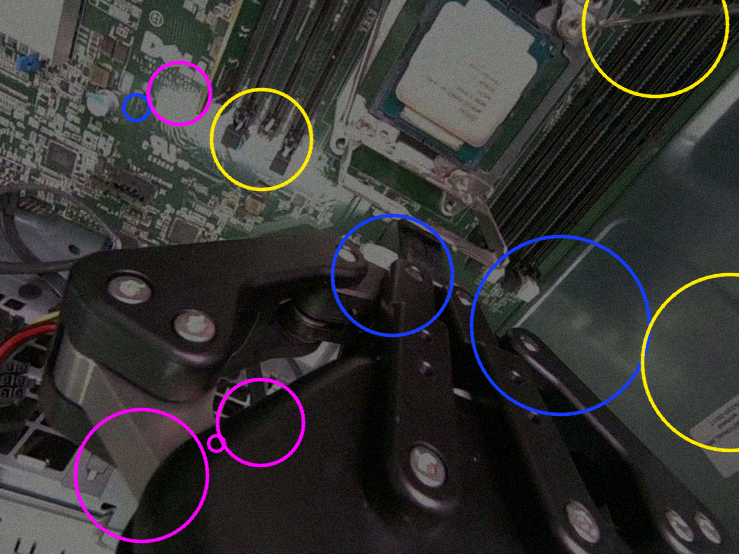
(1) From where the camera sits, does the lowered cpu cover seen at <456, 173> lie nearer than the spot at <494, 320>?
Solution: yes
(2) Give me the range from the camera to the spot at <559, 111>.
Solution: 0.184 m
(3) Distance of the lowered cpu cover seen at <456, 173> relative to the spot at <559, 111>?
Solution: 0.047 m
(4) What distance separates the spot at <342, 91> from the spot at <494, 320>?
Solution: 0.137 m
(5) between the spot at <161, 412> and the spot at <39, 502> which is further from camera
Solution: the spot at <39, 502>
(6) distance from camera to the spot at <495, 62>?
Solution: 0.169 m
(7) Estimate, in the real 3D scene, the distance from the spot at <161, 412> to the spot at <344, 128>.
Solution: 0.144 m
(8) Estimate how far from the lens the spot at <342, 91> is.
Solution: 0.179 m
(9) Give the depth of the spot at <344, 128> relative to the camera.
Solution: 0.185 m
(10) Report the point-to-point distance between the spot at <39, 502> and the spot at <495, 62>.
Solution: 0.253 m
